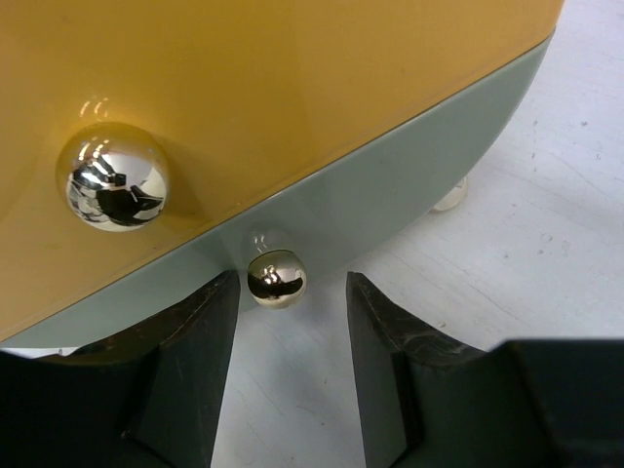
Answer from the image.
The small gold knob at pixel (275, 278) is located 2cm from the end effector's fingertips.
